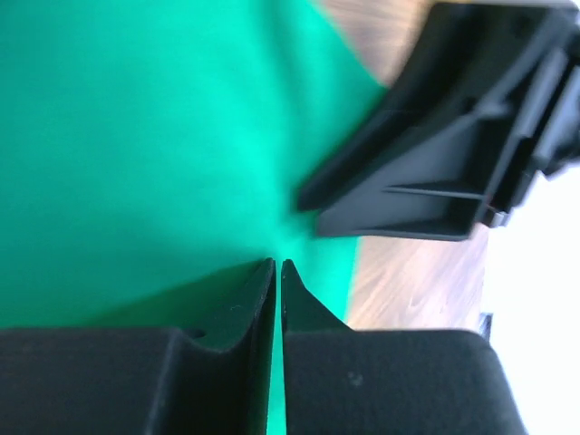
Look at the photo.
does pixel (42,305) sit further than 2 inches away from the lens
yes
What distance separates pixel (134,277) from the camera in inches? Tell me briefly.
Somewhere near 4.8 inches.
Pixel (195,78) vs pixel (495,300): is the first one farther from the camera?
no
